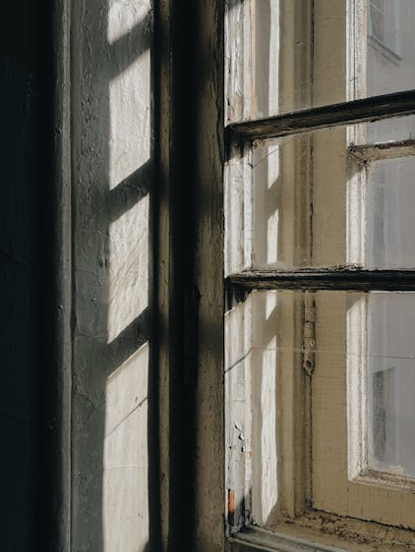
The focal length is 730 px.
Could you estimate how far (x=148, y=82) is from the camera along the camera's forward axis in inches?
41.8

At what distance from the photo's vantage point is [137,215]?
1.05 meters

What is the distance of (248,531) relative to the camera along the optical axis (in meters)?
1.04

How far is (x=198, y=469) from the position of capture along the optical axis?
1.07 m

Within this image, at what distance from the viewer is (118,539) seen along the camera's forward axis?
1.02 meters

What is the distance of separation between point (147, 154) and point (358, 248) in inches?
12.9

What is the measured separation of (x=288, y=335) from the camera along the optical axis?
107cm

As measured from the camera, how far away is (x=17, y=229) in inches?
37.6

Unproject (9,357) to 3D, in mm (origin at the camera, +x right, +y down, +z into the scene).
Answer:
(-256, 105, 948)

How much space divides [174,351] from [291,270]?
0.69ft

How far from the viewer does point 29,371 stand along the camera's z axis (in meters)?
0.96

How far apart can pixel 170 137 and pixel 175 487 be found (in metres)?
0.51

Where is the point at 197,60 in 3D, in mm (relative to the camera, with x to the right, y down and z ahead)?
(-15, -318, 1079)

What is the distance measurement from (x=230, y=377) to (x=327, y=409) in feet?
0.50

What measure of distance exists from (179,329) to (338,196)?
0.30m

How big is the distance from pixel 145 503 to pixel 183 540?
0.09 meters

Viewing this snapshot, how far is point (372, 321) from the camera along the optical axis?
997mm

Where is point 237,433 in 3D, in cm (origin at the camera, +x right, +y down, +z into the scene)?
(4, 23, 105)
